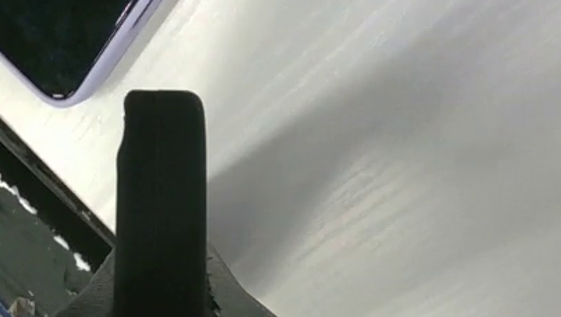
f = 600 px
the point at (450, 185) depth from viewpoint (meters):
0.19
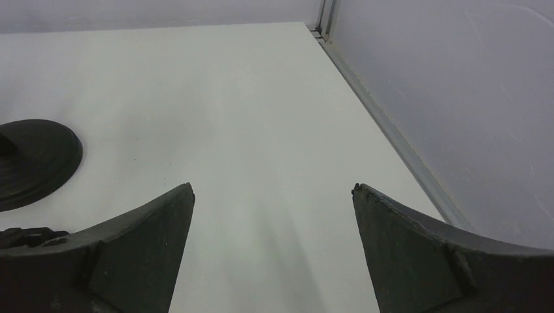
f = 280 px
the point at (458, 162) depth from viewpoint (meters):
0.34
